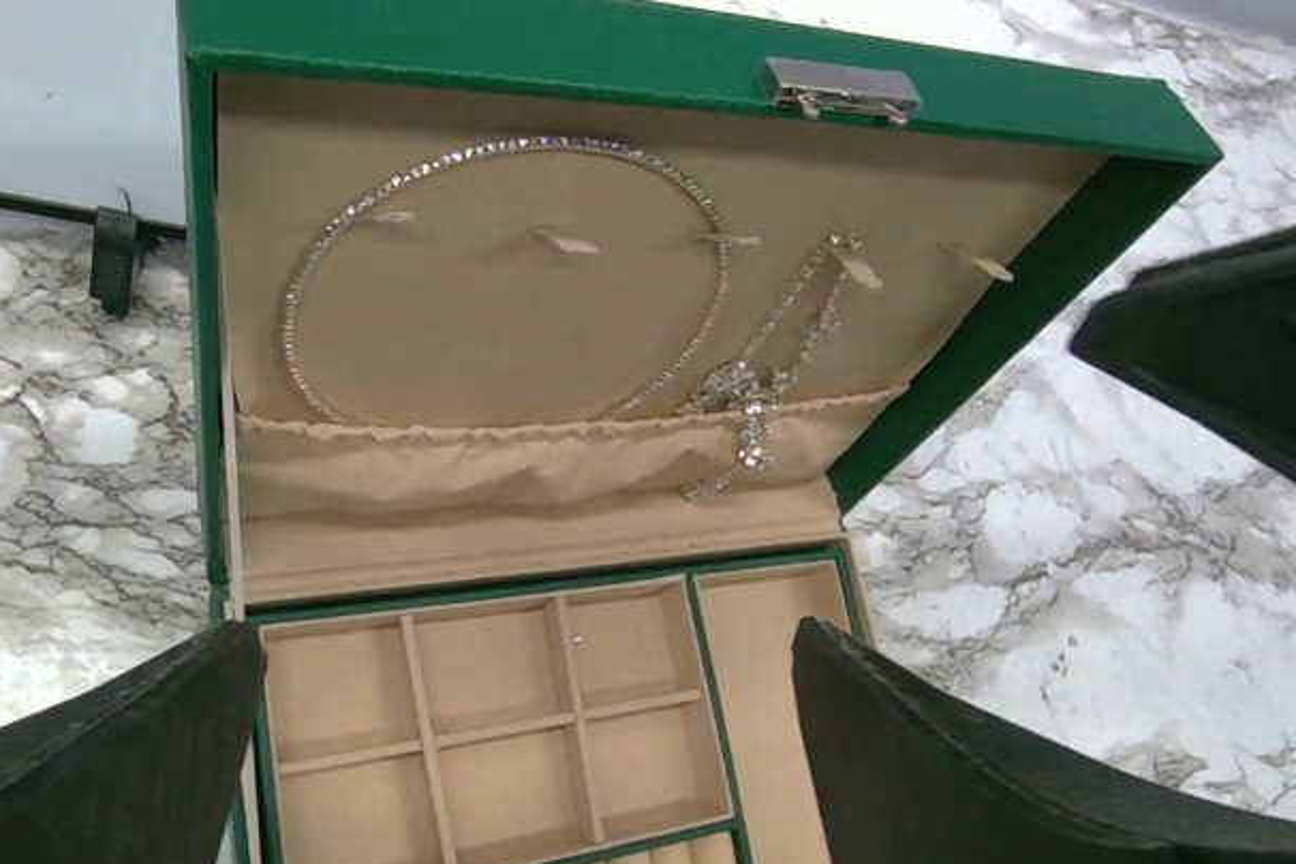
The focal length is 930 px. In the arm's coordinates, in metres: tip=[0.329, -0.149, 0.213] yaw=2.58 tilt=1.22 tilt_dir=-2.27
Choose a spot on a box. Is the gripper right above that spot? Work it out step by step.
Box: at (525, 193)
Spot straight below the gripper: (361, 733)
Offset right in the image ≈ 0.004 m
Offset up in the image ≈ 0.097 m
Image right, in the arm's axes = (cos(yaw), sin(yaw)) = (cos(2.58), sin(2.58)) = (-0.846, 0.533)
Image up, in the arm's axes = (-sin(yaw), cos(yaw)) = (-0.533, -0.846)
Move = offset right · image right + offset up · image up = 0.004 · (-0.846, 0.533) + 0.097 · (-0.533, -0.846) = (-0.055, -0.080) m
Target = tip + move = (0.329, -0.149) + (-0.055, -0.080) = (0.274, -0.229) m
Length of the move = √((-0.055)² + (-0.080)²) = 0.097 m
Lined up (within 0.02 m)? 0.097 ≥ 0.02, so no
